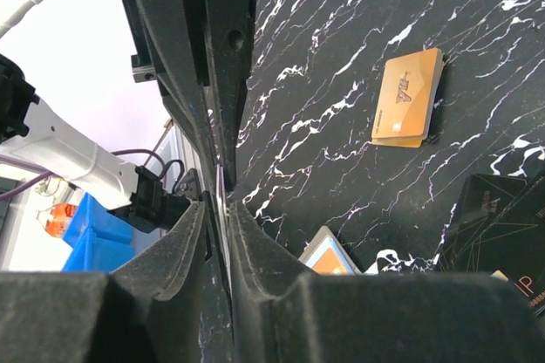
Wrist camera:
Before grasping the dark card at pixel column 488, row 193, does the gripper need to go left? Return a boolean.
False
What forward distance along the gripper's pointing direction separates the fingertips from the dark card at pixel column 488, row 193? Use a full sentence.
In the gripper's forward direction, the gap from the tips to the dark card at pixel column 488, row 193 measures 7.3 centimetres.
